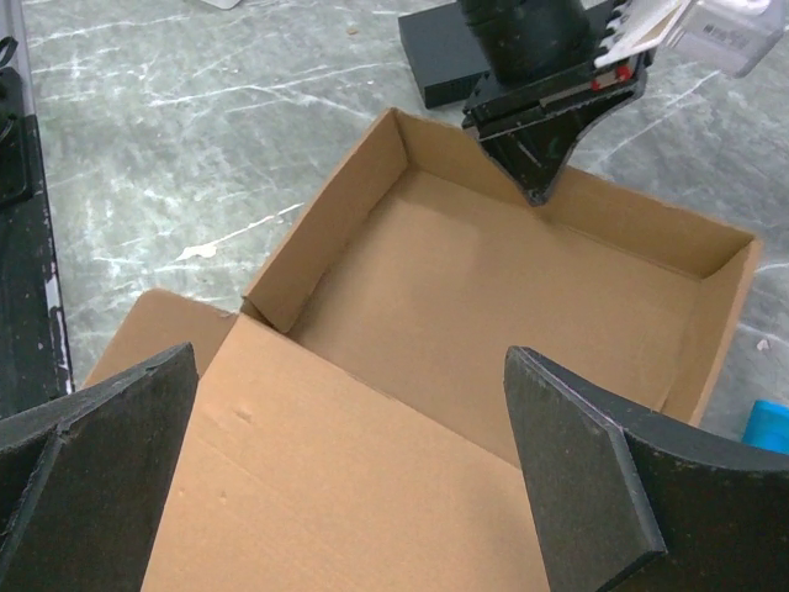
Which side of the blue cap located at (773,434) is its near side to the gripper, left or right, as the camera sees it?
left
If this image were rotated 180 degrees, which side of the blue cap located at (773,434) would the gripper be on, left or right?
right
